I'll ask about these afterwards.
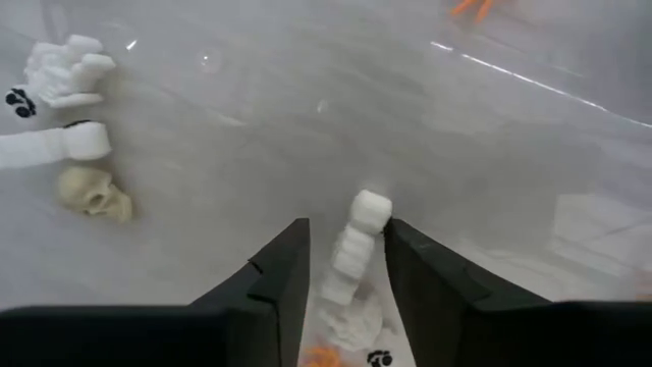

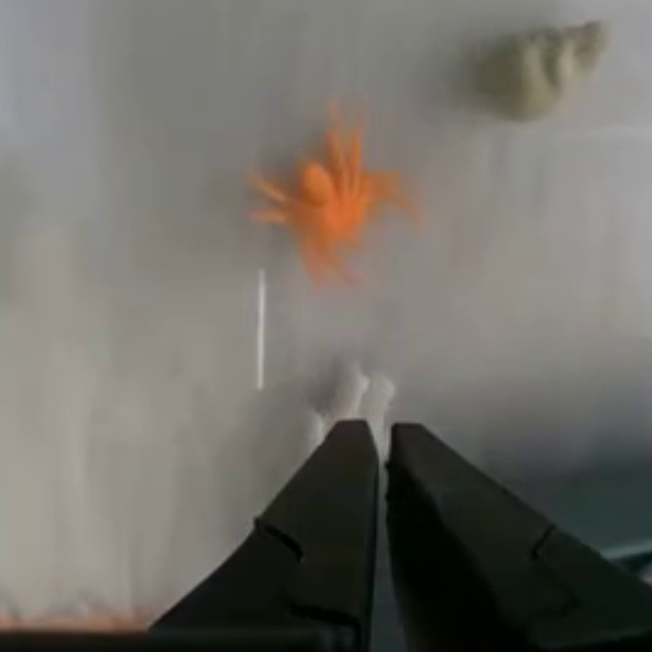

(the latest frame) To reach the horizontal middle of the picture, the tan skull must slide left.
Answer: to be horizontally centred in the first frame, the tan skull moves right.
